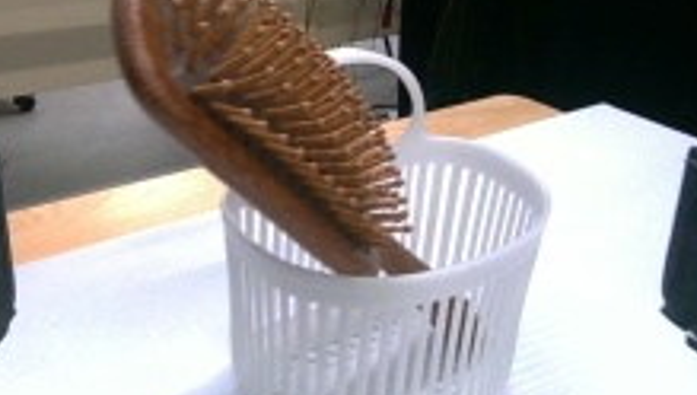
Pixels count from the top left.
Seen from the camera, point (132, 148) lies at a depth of 1838 mm.
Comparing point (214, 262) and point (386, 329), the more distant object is point (214, 262).
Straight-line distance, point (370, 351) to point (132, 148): 1707 mm.
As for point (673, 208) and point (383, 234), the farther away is point (673, 208).
